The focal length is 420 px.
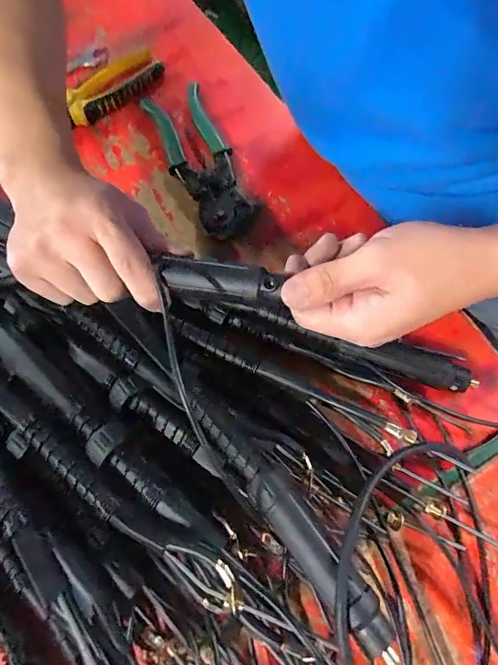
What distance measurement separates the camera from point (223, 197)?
17.45 inches

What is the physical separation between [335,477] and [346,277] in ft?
0.558

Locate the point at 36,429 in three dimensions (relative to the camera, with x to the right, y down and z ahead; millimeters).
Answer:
(-145, 66, 289)

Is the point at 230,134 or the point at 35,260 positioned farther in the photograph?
the point at 230,134

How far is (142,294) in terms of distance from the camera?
0.919 feet

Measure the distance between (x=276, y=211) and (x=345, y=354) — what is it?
0.182m

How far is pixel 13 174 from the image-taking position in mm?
318

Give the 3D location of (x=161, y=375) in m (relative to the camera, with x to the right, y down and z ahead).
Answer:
(-0.067, 0.033, 0.324)

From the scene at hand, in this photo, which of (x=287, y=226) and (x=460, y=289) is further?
(x=287, y=226)

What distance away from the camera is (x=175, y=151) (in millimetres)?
481

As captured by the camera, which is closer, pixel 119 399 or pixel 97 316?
pixel 119 399

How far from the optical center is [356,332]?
0.264 m

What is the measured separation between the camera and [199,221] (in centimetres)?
43.6

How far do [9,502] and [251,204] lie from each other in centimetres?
34.2

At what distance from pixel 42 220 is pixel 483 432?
378 millimetres

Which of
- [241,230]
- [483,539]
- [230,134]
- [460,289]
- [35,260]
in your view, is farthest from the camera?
[230,134]

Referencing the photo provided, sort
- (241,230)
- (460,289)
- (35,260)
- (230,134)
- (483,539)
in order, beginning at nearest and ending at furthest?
1. (460,289)
2. (35,260)
3. (483,539)
4. (241,230)
5. (230,134)

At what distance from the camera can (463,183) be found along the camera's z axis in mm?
377

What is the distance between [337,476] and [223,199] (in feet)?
0.955

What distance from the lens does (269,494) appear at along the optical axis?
0.847 feet

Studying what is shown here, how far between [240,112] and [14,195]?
0.303 m

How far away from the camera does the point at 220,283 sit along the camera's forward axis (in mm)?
282

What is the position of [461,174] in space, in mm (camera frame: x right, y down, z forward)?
(188, -139, 374)
